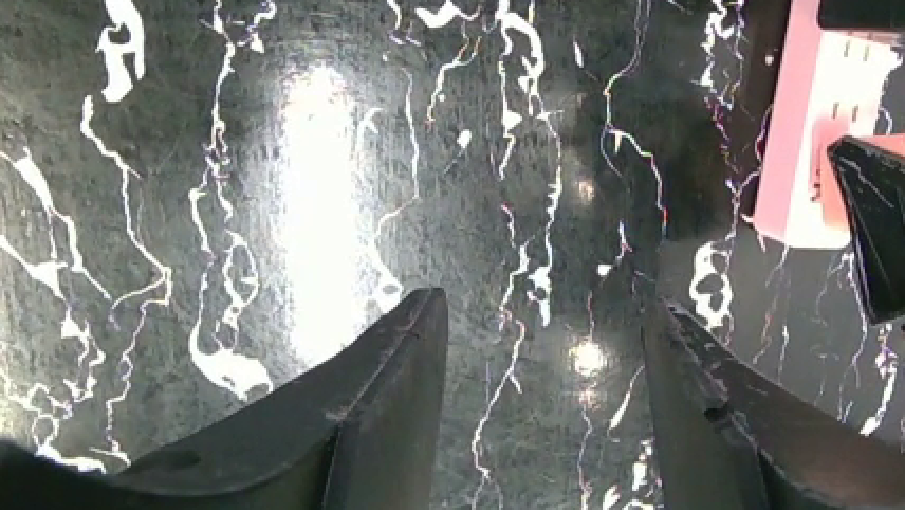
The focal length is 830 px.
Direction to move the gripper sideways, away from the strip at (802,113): left.
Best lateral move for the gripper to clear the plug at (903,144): left.
